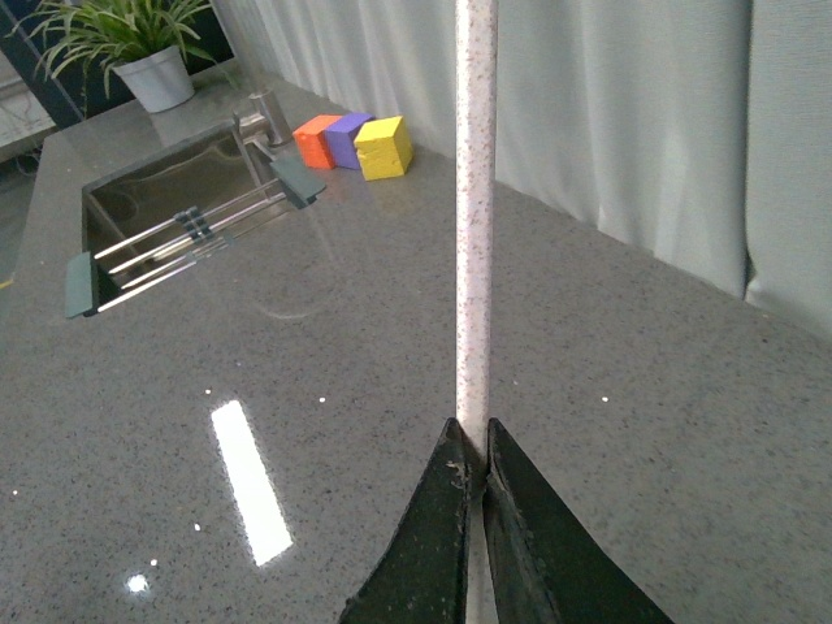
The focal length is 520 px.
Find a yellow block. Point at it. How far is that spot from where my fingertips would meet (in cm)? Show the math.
Where the fingertips would meet: pixel (457, 434), depth ≈ 10.0 cm
Yellow block: pixel (382, 142), depth ≈ 68.2 cm
Ahead = object depth - fingertip depth = 68.2 - 10.0 = 58.2 cm
Right of the fingertips ≈ -5.2 cm
Down from the fingertips ≈ -25.4 cm
Distance = sqrt(ahead^2 + right^2 + down^2) = sqrt(58.2^2 + (-5.2)^2 + (-25.4)^2) = 63.7 cm
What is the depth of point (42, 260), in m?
0.837
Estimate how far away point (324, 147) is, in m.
0.762
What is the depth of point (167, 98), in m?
1.323
